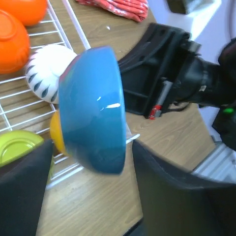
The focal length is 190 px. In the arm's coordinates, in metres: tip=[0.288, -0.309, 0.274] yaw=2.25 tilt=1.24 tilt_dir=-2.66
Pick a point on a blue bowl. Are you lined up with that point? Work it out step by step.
Blue bowl: at (91, 108)
Going straight down, the gripper lands at: (91, 144)
Error right in the picture ≈ -0.013 m
Error up in the picture ≈ 0.018 m
Picture right, in the arm's axes = (cos(yaw), sin(yaw)) = (cos(2.25), sin(2.25)) = (-0.628, 0.778)
Picture up, in the arm's axes = (-sin(yaw), cos(yaw)) = (-0.778, -0.628)
Move = error right × picture right + error up × picture up = -0.013 × (-0.628, 0.778) + 0.018 × (-0.778, -0.628) = (-0.006, -0.021) m
Target = tip + move = (0.288, -0.309) + (-0.006, -0.021) = (0.282, -0.330) m
Distance to move = √((-0.006)² + (-0.021)²) = 0.022 m
Lined up (within 0.02 m)? 0.022 ≥ 0.02, so no
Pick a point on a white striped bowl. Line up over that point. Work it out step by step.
White striped bowl: at (47, 69)
Going straight down, the gripper lands at: (91, 144)
Error right in the picture ≈ -0.006 m
Error up in the picture ≈ 0.152 m
Picture right, in the arm's axes = (cos(yaw), sin(yaw)) = (cos(2.25), sin(2.25)) = (-0.628, 0.778)
Picture up, in the arm's axes = (-sin(yaw), cos(yaw)) = (-0.778, -0.628)
Move = error right × picture right + error up × picture up = -0.006 × (-0.628, 0.778) + 0.152 × (-0.778, -0.628) = (-0.114, -0.100) m
Target = tip + move = (0.288, -0.309) + (-0.114, -0.100) = (0.174, -0.409) m
Distance to move = √((-0.114)² + (-0.100)²) = 0.152 m
Lined up already (within 0.02 m)? 0.152 ≥ 0.02, so no
